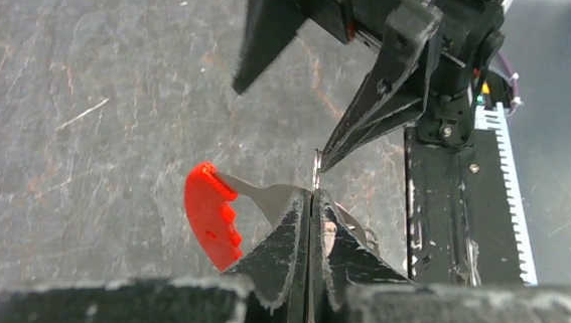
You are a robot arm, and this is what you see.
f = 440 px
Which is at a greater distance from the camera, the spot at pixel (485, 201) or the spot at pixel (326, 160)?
the spot at pixel (485, 201)

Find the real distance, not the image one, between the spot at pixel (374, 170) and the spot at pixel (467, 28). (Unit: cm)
18.4 cm

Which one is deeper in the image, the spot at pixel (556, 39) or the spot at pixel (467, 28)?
the spot at pixel (556, 39)

